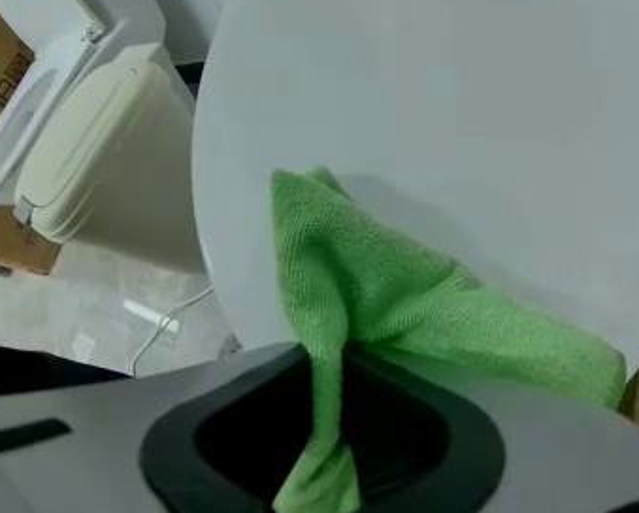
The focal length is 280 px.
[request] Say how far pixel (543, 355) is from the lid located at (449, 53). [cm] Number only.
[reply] 16.3
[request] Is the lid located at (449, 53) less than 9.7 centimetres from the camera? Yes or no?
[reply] No
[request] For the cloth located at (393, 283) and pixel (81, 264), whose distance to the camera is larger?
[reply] pixel (81, 264)
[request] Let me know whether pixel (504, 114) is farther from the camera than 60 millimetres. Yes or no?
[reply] Yes
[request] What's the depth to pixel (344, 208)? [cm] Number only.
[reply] 10.8
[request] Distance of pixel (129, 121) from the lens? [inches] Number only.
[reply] 11.7
